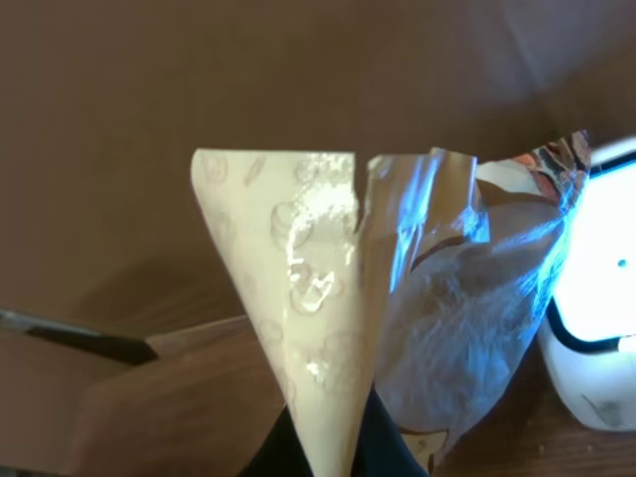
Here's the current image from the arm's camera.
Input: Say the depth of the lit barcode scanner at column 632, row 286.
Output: 18.7 cm
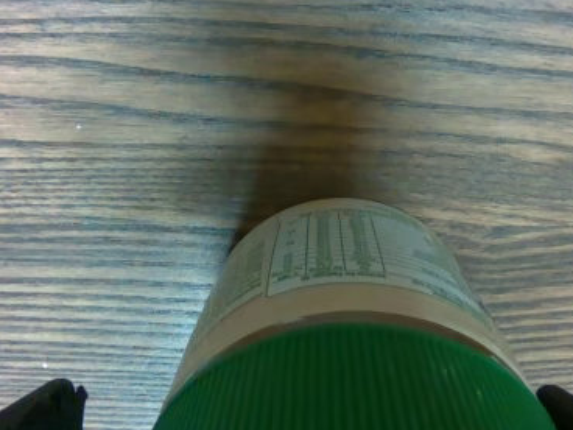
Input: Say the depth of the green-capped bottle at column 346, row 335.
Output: 7.1 cm
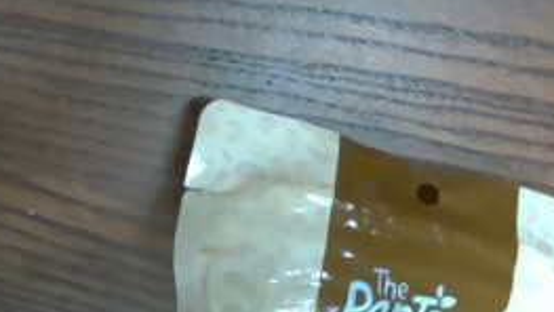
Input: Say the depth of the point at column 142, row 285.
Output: 22.3 cm
